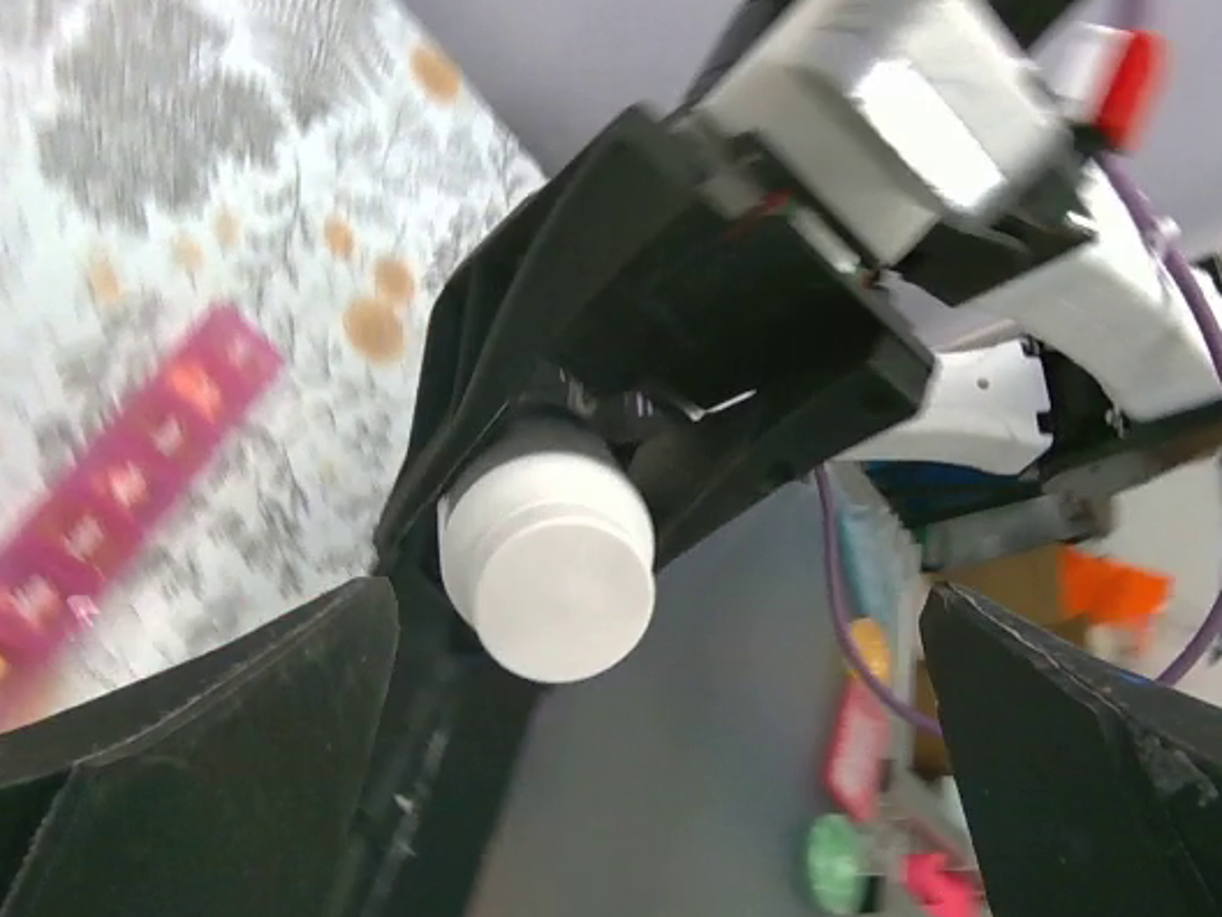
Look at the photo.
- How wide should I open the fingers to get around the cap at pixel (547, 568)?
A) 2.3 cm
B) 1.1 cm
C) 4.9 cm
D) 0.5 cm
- C
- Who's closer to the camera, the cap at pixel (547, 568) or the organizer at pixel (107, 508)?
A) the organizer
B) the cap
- B
